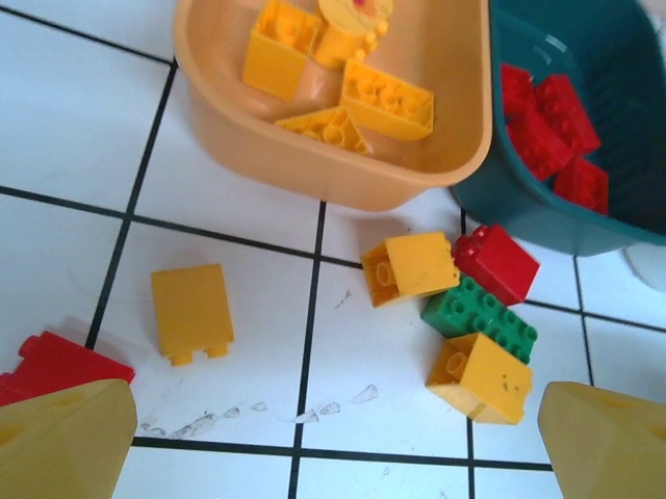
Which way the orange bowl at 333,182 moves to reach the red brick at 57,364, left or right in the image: left.
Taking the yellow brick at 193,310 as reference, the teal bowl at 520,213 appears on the right side in the photo.
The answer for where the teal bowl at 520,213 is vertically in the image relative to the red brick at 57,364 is up.
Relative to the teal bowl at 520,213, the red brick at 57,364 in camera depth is closer.
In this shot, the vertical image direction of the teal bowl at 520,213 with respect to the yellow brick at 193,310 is up.
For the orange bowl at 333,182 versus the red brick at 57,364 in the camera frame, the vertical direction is up.
